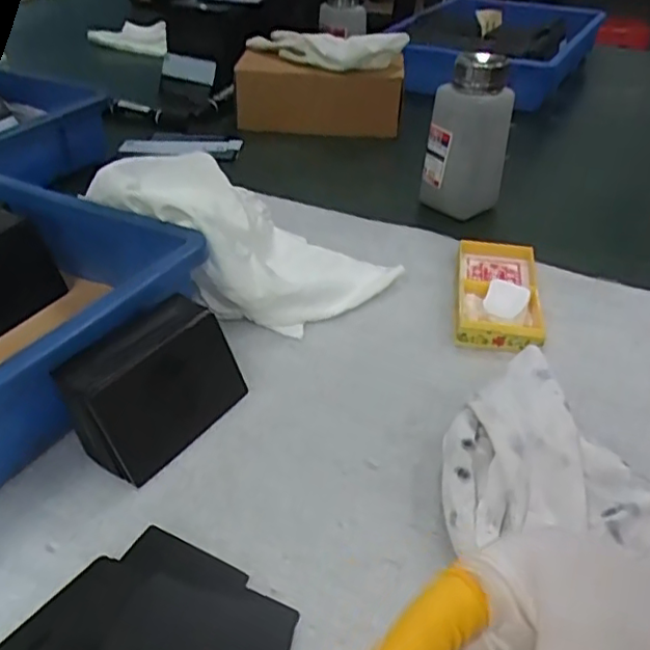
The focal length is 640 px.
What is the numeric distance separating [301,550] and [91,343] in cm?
14.3

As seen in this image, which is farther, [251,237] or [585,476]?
[251,237]

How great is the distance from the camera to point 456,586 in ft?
0.680

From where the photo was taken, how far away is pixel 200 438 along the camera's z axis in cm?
33.7

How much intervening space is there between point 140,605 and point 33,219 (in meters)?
0.278

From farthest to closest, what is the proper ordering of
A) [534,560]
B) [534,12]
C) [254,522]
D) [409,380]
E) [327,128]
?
1. [534,12]
2. [327,128]
3. [409,380]
4. [254,522]
5. [534,560]

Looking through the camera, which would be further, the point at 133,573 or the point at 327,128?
the point at 327,128

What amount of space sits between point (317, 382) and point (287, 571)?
117 millimetres

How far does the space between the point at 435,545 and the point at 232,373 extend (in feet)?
0.471

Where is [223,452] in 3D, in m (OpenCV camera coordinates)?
(-0.052, 0.065, 0.329)

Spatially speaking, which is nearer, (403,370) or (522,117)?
(403,370)

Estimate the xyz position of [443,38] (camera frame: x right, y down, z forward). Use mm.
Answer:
(157, -378, 845)

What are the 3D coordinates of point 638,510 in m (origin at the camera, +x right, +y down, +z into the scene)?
(0.145, 0.086, 0.297)

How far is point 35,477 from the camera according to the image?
313 mm

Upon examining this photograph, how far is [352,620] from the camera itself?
0.857ft

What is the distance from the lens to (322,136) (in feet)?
2.194

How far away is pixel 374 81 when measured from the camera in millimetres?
628

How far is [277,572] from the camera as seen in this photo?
276 millimetres

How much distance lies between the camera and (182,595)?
0.260m

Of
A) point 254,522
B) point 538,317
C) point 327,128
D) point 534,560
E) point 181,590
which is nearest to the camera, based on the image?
point 534,560

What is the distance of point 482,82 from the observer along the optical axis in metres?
0.480

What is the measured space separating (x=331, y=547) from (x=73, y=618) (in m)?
0.110

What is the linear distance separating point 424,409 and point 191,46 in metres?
0.561
